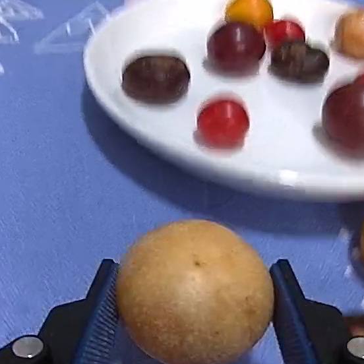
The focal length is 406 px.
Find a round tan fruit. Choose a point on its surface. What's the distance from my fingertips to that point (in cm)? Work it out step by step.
Where the fingertips would meet: pixel (192, 276), depth ≈ 13.1 cm
Round tan fruit: pixel (195, 305), depth ≈ 9.7 cm
Ahead = object depth − fingertip depth = 9.7 − 13.1 = -3.4 cm
Right of the fingertips ≈ 0.1 cm
Down from the fingertips ≈ -0.1 cm
Distance = √(ahead² + right² + down²) = √((-3.4)² + 0.1² + (-0.1)²) = 3.4 cm
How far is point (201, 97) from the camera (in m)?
0.255
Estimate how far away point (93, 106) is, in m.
0.255
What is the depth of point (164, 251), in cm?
10.6
